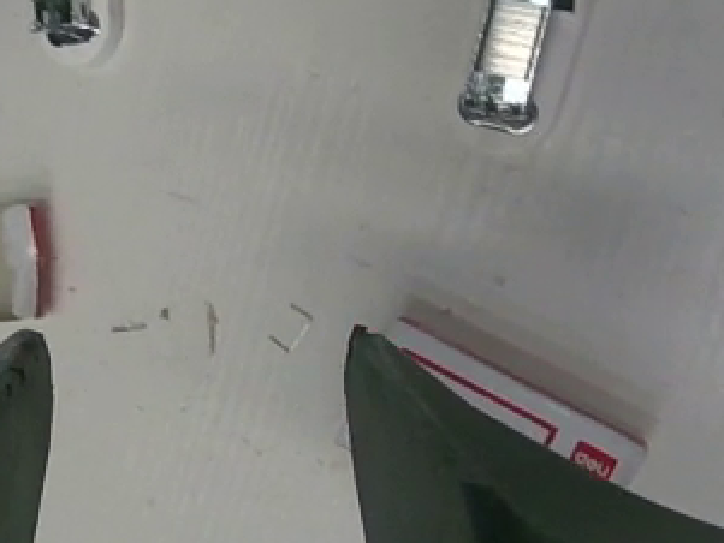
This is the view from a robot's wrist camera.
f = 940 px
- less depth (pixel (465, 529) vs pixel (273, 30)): pixel (465, 529)
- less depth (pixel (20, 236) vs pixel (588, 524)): pixel (588, 524)
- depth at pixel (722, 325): 24.0 centimeters
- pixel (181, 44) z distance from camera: 27.6 centimeters
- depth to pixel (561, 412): 24.1 centimeters
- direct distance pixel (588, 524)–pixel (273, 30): 21.2 centimeters
